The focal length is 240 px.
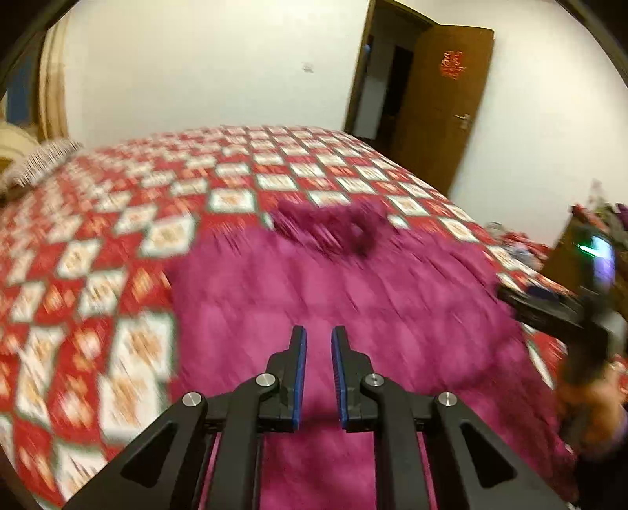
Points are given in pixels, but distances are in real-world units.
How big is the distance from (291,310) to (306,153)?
2.001 ft

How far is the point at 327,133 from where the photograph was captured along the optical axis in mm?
992

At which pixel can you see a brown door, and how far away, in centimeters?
(440,106), 171.0 centimeters

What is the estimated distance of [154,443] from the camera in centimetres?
4.3

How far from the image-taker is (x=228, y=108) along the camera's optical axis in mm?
1499

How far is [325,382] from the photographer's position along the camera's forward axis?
18.8 centimetres

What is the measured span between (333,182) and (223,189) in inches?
9.97

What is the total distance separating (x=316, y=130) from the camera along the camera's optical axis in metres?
1.022

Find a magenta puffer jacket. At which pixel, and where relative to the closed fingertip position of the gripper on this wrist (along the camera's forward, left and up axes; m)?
(345, 298), offset (0.132, -0.032, 0.003)

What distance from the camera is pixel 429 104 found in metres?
1.820

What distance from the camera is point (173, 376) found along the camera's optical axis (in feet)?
0.578

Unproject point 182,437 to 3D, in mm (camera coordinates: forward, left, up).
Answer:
(47, 37, -46)

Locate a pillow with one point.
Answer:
(39, 161)

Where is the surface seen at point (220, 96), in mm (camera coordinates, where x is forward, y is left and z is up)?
(1403, 741, 1346)

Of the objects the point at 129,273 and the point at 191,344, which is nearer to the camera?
the point at 191,344

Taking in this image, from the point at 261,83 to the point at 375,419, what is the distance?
212.7 cm

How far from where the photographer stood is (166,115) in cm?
130.4

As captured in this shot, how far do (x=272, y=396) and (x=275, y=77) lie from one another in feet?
7.021

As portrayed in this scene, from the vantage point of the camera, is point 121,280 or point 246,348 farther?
point 121,280

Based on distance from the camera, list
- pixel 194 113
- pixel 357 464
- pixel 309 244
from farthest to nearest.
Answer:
1. pixel 194 113
2. pixel 309 244
3. pixel 357 464
